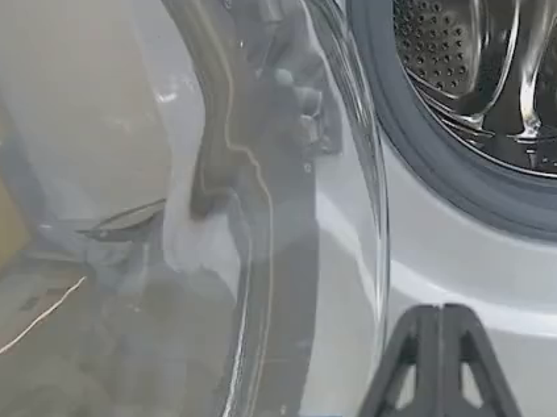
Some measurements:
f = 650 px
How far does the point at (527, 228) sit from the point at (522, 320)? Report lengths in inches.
~3.3 inches
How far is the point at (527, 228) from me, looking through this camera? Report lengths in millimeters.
~459 millimeters
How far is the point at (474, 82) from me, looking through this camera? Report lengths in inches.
~30.9 inches
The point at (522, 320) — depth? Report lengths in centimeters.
~48.9 centimeters
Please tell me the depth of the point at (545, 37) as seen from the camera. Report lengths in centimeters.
~73.8 centimeters
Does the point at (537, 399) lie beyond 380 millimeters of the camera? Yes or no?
Yes
